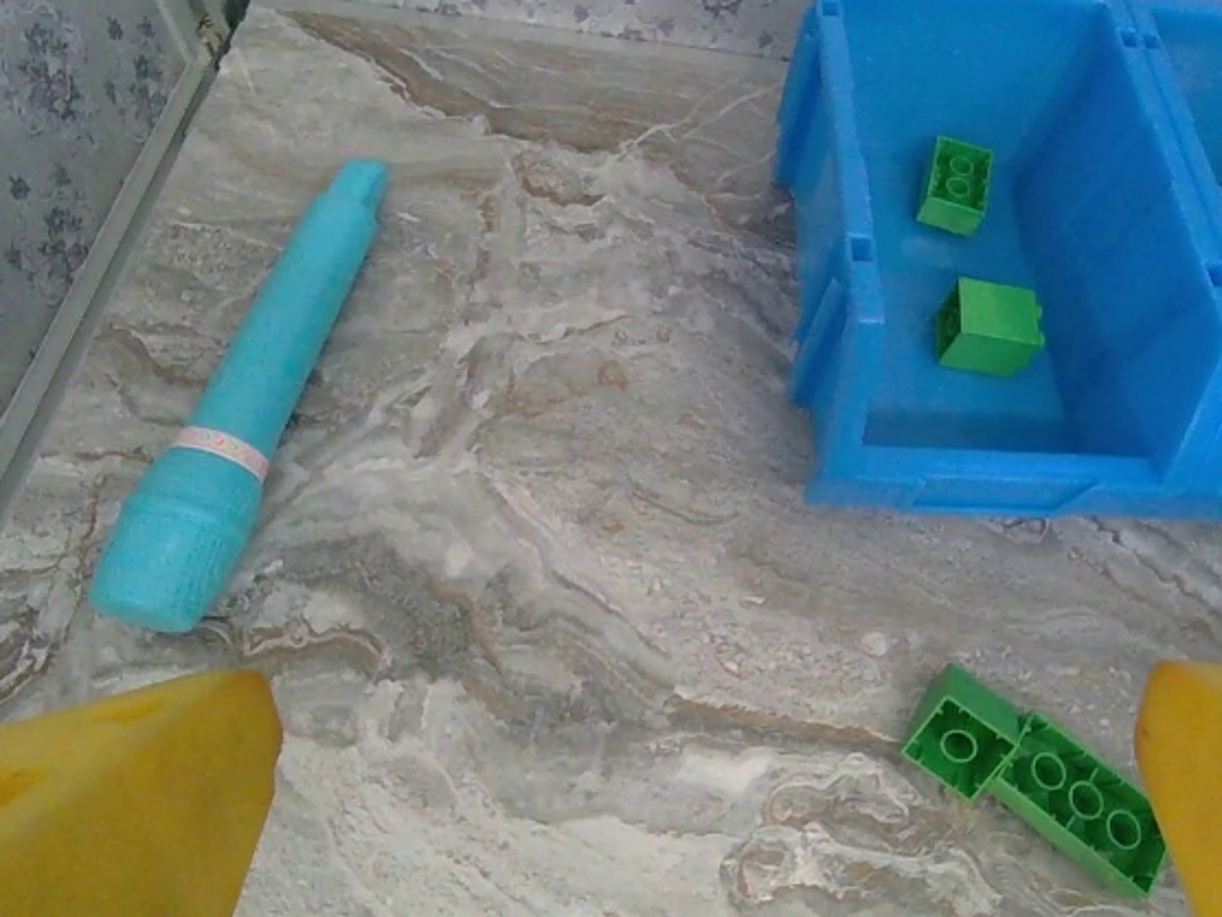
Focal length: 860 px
Is the claim 'the green brick at pixel (966, 725) is not on the right side of the photo' correct?
[a] no
[b] yes
a
The green brick at pixel (966, 725) would linger in the frame longest under a pan in which direction, right or left?
[a] left
[b] right
b
